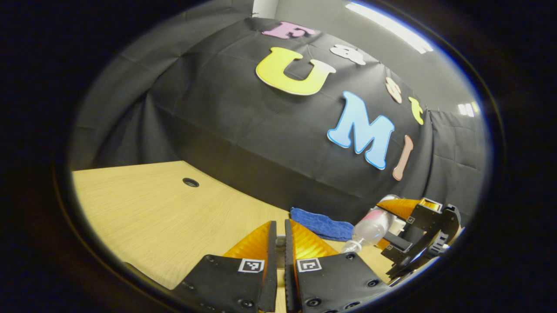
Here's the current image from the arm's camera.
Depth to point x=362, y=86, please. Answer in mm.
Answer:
552 mm
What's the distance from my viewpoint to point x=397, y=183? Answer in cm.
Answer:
58.9 cm
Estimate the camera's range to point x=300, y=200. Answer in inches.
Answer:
21.6 in
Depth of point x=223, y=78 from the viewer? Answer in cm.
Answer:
47.2 cm
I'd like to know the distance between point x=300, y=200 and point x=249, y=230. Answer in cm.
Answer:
30.2 cm
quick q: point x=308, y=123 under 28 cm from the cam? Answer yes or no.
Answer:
no
